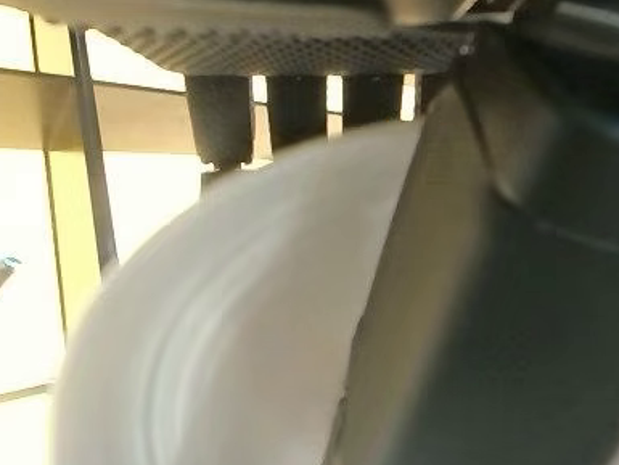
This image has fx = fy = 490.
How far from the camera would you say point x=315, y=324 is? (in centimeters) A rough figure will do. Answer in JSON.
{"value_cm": 12}
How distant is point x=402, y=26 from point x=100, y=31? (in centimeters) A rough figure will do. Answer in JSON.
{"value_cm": 4}
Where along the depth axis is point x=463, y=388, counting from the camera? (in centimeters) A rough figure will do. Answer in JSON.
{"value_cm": 6}
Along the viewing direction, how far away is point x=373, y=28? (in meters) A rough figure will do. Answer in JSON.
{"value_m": 0.06}
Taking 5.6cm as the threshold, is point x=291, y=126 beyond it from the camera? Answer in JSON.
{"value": true}
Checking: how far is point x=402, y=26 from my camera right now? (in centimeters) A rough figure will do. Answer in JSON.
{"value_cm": 6}
